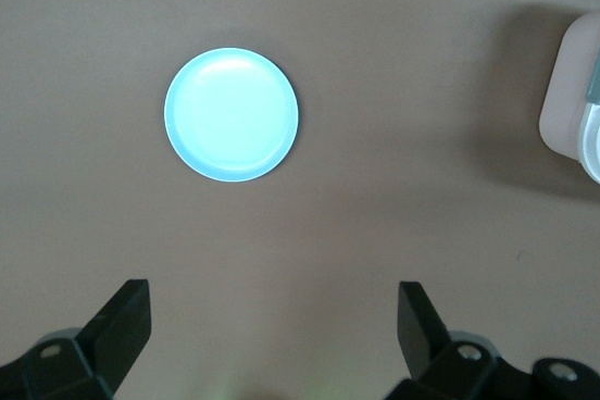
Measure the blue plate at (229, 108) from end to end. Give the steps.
True size ≈ 18.7 cm
Edge pixels: (164, 114), (298, 114)
Size in pixels = 298 - 164 = 134 px
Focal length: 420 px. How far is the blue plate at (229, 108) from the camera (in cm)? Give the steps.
Depth = focal length · true size / size in pixels = 420 · 18.7 / 134 = 58.6 cm
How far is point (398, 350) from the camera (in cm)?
65.3
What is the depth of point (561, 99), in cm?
52.8
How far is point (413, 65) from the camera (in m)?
0.585
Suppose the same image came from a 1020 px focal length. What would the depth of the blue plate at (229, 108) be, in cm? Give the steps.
Depth = focal length · true size / size in pixels = 1020 · 18.7 / 134 = 142.3 cm
